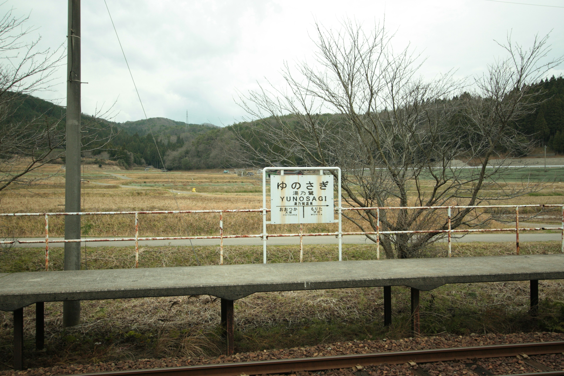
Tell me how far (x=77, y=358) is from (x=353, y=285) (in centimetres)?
440

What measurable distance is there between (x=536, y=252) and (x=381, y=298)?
801 cm

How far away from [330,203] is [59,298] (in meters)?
4.57

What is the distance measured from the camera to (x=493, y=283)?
32.2 feet

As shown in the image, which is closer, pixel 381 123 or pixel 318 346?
pixel 318 346

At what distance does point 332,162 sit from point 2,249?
1002 cm

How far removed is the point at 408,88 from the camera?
9531 millimetres

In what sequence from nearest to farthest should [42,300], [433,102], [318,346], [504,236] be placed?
[42,300] < [318,346] < [433,102] < [504,236]

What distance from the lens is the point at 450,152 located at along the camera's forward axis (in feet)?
30.6

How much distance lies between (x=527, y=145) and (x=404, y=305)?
16.8 feet

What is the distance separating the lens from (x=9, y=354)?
5.79 m

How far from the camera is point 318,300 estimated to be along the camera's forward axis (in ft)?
27.5

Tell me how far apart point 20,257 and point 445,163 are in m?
12.8

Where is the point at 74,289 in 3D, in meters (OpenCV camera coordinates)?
(-2.83, 1.39, 4.89)

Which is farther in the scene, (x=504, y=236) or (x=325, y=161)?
(x=504, y=236)

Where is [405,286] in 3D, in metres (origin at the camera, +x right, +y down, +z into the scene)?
(3.11, 2.50, 9.08)

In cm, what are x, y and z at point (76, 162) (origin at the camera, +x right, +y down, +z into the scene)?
(-377, -46, 658)

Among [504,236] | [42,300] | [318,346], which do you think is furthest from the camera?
[504,236]

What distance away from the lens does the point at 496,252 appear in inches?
515

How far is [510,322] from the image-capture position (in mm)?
6961

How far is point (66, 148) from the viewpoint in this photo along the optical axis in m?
6.53

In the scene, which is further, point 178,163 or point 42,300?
point 178,163

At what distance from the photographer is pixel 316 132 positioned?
9.76m
